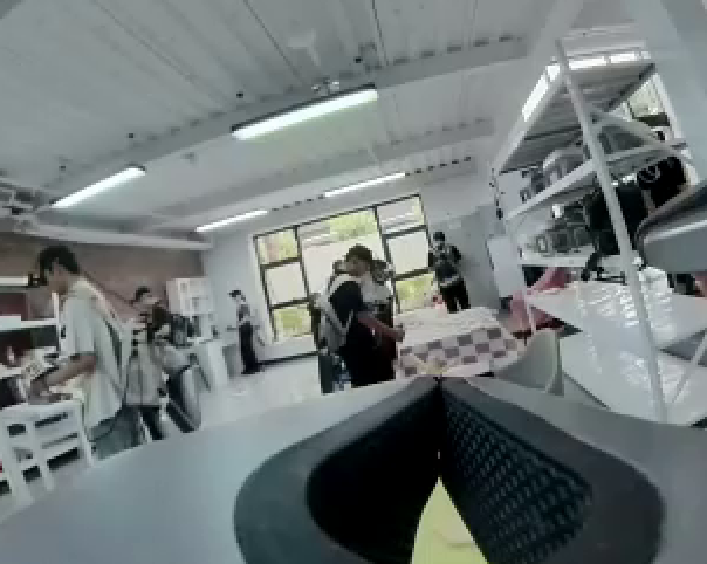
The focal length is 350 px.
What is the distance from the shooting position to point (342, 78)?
2.710m

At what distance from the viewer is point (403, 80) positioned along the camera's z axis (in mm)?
2590

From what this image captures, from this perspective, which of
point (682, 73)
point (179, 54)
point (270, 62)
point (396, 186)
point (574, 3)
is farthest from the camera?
point (396, 186)

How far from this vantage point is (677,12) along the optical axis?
0.780 meters

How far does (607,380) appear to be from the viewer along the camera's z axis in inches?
74.92

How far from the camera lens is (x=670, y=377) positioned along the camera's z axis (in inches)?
60.71

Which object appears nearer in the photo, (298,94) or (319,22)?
(319,22)

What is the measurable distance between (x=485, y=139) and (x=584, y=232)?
9.395ft

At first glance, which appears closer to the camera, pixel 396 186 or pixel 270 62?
pixel 270 62

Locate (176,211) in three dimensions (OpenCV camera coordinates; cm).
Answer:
(-259.0, -92.6, 502.2)

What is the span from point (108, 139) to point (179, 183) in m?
1.434

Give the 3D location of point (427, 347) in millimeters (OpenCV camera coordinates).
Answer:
(415, 389, 2048)

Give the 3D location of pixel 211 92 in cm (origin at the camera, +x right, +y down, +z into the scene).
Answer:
(-120.9, -146.2, 259.3)

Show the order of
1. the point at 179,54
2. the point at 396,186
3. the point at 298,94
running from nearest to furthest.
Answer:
the point at 179,54
the point at 298,94
the point at 396,186

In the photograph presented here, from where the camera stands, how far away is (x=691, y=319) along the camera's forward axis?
1179mm

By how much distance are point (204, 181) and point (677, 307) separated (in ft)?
16.194

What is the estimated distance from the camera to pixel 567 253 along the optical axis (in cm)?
191.1

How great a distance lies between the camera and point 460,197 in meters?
4.463

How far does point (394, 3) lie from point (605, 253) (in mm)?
2017

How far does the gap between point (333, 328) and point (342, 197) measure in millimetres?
2674

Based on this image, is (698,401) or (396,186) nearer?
(698,401)

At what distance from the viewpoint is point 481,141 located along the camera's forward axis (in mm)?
4264

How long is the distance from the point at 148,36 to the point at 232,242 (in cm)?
366.8
